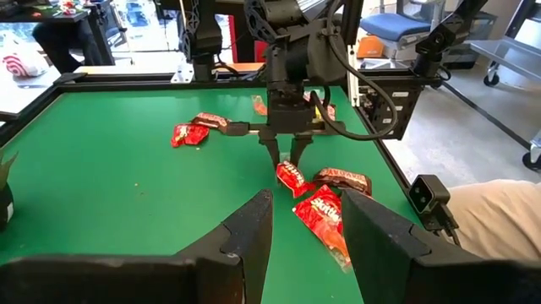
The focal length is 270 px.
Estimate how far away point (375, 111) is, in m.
0.78
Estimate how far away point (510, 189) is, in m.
0.62
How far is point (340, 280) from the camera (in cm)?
32.8
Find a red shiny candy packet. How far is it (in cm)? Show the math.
Position in the image: (288, 173)
Edges: (277, 165), (305, 192)
Size in pixels = sqrt((305 - 277)^2 + (192 - 165)^2) = 39 px
True size ≈ 5.9 cm
Distance from the camera = focal length * true size / size in pixels = 270 * 5.9 / 39 = 40.8 cm
